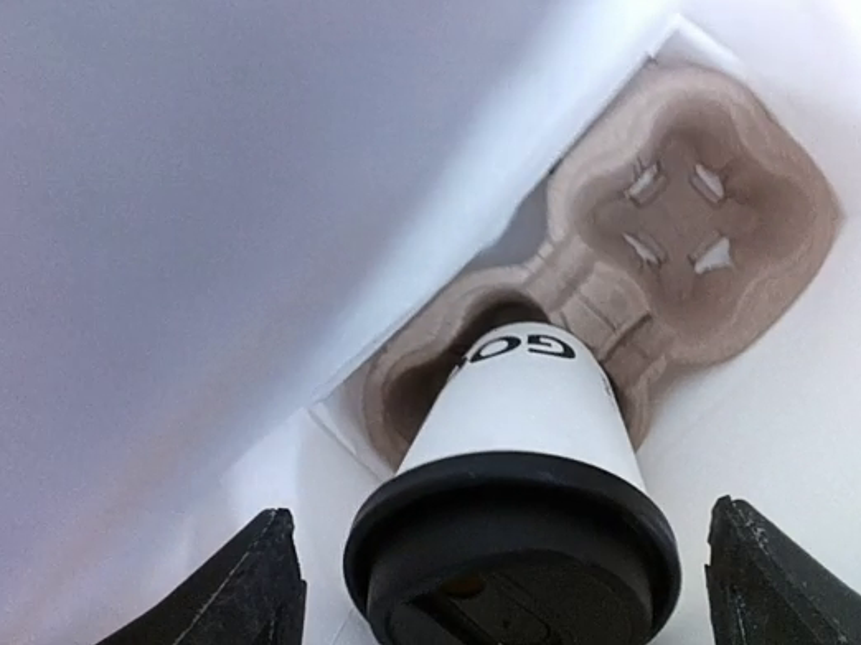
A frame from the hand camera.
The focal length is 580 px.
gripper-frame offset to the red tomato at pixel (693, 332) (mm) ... can't see any red tomato
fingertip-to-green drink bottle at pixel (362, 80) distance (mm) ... not in this picture
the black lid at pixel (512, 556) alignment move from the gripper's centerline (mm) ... 1 right, 4 down
